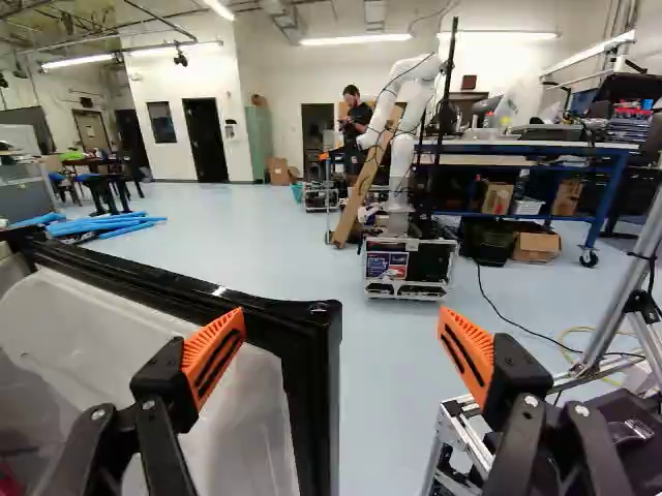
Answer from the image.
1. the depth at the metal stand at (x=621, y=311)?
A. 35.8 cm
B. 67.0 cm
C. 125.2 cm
A
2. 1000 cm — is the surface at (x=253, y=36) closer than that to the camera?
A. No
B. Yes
B
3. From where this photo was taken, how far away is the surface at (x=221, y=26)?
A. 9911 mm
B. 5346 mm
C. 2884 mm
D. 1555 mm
B
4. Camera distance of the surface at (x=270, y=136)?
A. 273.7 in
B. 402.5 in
A
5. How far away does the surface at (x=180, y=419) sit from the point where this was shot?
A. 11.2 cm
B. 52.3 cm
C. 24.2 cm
A
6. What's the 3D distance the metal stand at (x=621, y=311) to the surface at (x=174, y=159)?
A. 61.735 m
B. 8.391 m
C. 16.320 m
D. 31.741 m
B
